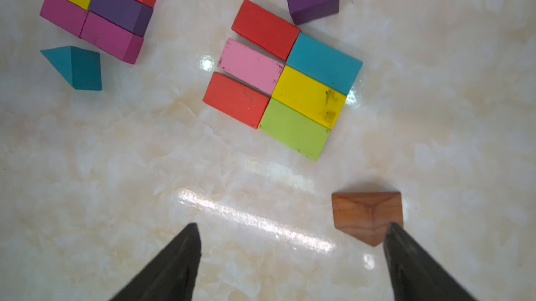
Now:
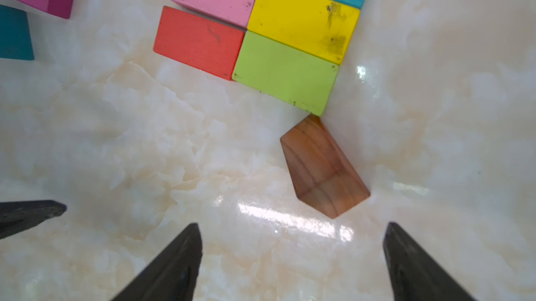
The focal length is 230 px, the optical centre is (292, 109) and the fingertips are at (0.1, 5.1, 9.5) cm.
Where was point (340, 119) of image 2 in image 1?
[329, 163]
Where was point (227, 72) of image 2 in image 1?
[255, 123]
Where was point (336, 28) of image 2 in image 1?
[330, 106]
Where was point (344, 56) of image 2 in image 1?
[334, 124]
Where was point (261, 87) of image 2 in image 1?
[277, 137]
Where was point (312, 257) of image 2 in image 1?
[302, 257]
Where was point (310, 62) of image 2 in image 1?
[311, 125]
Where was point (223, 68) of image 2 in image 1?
[252, 121]
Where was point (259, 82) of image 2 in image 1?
[276, 133]
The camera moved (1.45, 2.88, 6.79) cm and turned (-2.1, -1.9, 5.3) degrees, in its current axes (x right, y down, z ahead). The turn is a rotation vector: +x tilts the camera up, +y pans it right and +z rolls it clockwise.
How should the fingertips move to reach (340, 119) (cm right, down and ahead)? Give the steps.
Same point in image 1: (329, 163)
Lens distortion: small, but non-square pixels can throw off triangulation
Depth ≈ 14.5 cm
Right of the camera = (x − centre x) × depth ÷ focal length = (340 − 292) × 14.5 ÷ 230 = 3.0 cm
Down from the camera = (y − centre y) × depth ÷ focal length = (119 − 109) × 14.5 ÷ 230 = 0.6 cm
From the fingertips = (right, down, depth) − fingertips = (3.0, 0.6, 14.5) − (0.1, 5.1, 9.5) = (2.9, -4.5, 5.0) cm
Would the fingertips close on that exact spot? no
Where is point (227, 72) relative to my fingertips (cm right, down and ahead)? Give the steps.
Same point in image 1: (255, 123)
Lens distortion: small, but non-square pixels can throw off triangulation
Depth ≈ 14.3 cm
Right of the camera ≈ -4.0 cm
Down from the camera ≈ -2.1 cm
From the fingertips = (right, down, depth) − fingertips = (-4.0, -2.1, 14.3) − (0.1, 5.1, 9.5) = (-4.1, -7.2, 4.8) cm
Would the fingertips close on that exact spot? no
